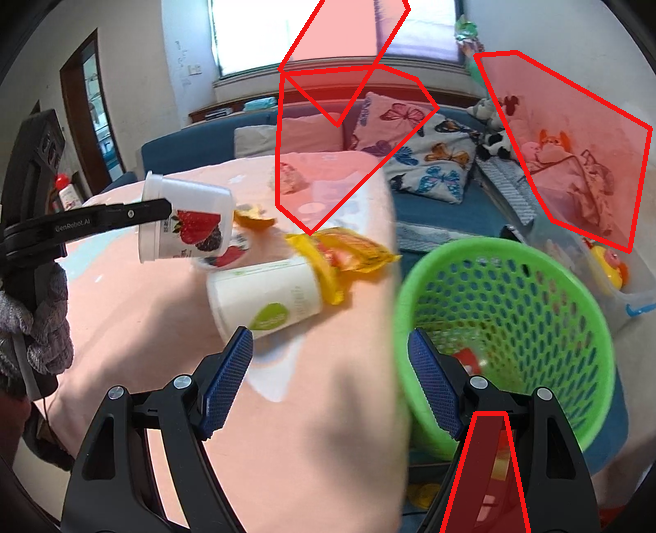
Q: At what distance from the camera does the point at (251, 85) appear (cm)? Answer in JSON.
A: {"value_cm": 159.7}
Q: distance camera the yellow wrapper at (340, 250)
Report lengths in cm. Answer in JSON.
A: {"value_cm": 23.7}
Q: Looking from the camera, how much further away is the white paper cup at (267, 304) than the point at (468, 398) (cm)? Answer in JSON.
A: {"value_cm": 11.6}
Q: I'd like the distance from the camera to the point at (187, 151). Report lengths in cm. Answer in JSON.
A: {"value_cm": 129.2}
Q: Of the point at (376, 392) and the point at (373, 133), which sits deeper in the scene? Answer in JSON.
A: {"value": "point at (373, 133)"}
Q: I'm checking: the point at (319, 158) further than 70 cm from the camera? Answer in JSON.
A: {"value": false}
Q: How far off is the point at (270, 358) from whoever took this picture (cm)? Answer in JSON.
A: {"value_cm": 20.1}
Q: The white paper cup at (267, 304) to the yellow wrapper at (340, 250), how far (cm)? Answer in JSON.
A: {"value_cm": 9.0}
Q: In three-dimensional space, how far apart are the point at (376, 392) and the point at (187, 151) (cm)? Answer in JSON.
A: {"value_cm": 167.0}
